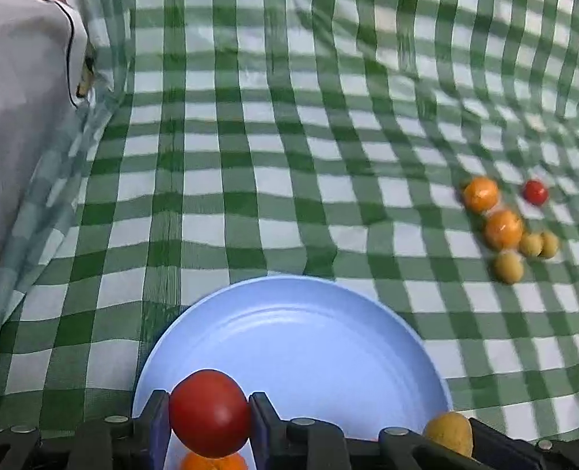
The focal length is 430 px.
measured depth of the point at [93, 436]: 8 centimeters
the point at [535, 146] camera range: 52 centimeters
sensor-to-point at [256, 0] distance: 46 centimeters
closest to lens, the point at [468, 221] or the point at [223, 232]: The point at [223, 232]
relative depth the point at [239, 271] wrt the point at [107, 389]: 8 centimeters
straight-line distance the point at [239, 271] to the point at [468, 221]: 24 centimeters
